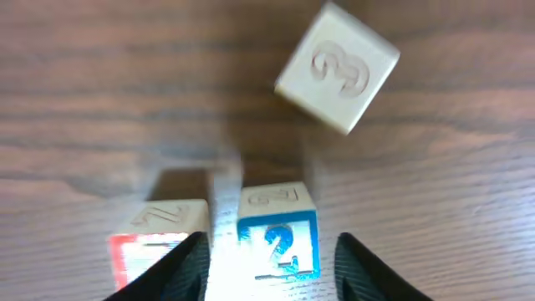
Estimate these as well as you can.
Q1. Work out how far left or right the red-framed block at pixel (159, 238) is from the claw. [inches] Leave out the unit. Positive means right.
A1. -1.5

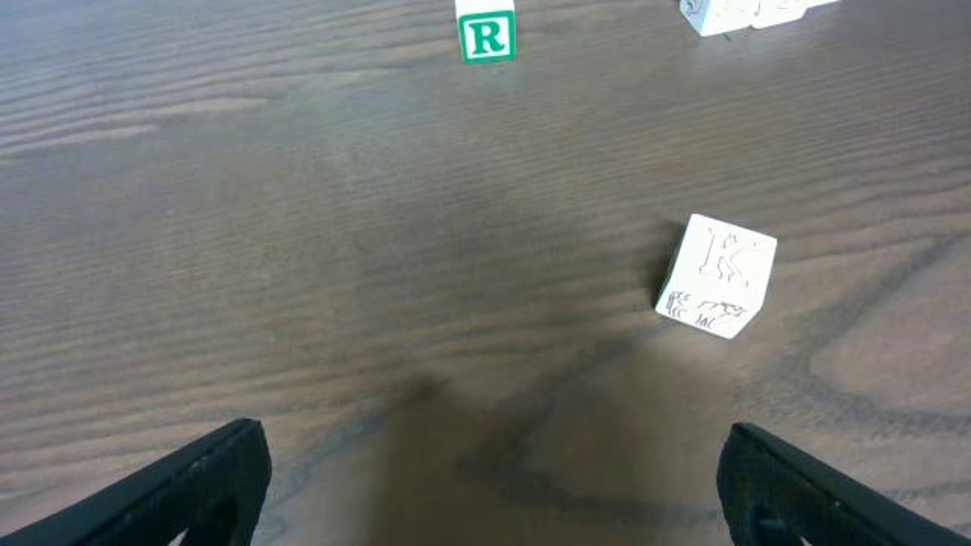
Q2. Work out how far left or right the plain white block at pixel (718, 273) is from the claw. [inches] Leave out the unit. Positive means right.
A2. 3.1

